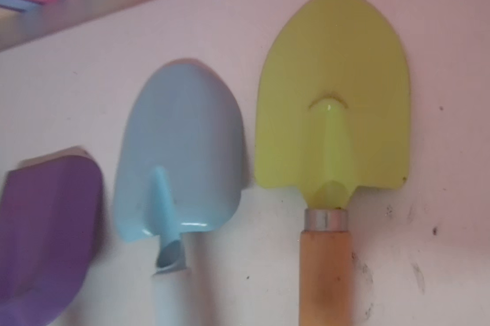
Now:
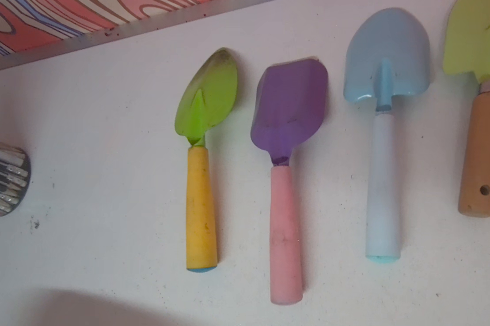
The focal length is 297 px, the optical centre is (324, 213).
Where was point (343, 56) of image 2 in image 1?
[118, 147]
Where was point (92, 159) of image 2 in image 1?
out of view
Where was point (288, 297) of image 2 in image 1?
out of view
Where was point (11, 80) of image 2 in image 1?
out of view
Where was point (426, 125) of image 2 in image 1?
[252, 259]
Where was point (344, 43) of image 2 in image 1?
[122, 121]
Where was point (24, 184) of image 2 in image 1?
out of view
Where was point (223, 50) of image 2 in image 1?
out of view
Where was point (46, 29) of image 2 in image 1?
out of view
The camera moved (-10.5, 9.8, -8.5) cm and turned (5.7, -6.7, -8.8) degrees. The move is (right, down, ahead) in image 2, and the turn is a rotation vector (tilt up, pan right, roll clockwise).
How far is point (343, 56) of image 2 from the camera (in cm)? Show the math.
In image 1: (118, 147)
Lens distortion: small, but non-square pixels can throw off triangulation
Estimated depth ≈ 26.9 cm
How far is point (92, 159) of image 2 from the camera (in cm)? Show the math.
In image 1: out of view, so can't triangulate
Estimated depth ≈ 33.6 cm
